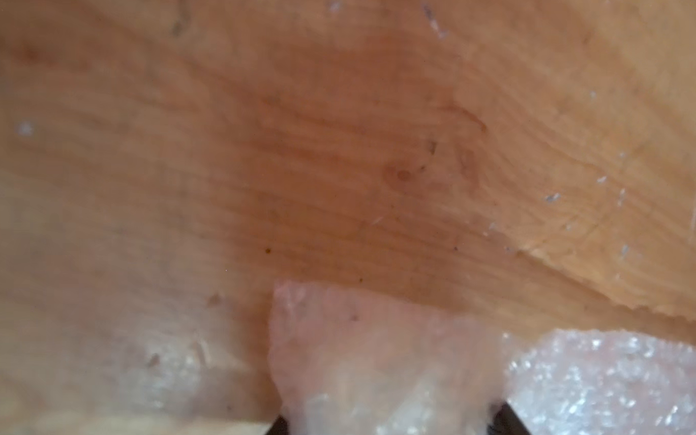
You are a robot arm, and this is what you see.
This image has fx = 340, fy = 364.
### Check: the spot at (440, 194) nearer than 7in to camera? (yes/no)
Yes.

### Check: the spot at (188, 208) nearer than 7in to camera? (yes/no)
Yes.

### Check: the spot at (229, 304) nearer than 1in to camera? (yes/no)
No.

